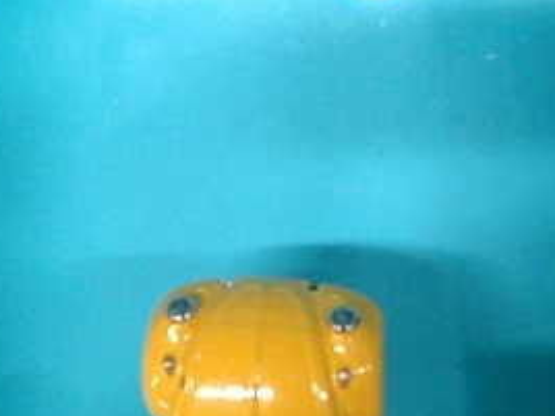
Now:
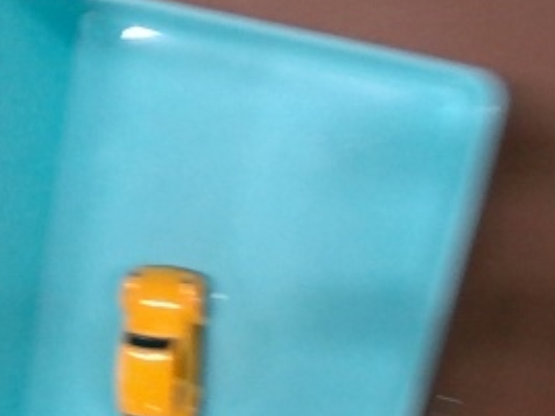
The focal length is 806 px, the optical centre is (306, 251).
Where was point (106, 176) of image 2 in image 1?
[37, 92]
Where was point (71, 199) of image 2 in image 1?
out of view
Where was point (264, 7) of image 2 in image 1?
out of view
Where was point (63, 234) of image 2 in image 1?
out of view
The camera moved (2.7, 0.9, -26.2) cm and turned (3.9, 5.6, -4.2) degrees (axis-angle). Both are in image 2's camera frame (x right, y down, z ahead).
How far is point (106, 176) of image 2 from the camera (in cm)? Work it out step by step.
Match in image 1: (37, 92)
Lens distortion: small
With the camera's turn undone = (37, 92) rotated by (-3.9, -5.6, 4.2) degrees = (-39, 121)
Parallax in x = -39 - 106 = -145 px
Pixels from centre = -39 - 306 = -345 px
Depth = (focal length * move right - pixels from centre * move ahead) / parallax = (806 * 2.7 - (-345) * (-26.2)) / (-145) = (2176.2 - 9039) / (-145) = -6862.8 / (-145) = 47.3 cm
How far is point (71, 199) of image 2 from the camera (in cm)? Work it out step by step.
Match in image 1: out of view, so can't triangulate
Estimated depth: about 47.9 cm
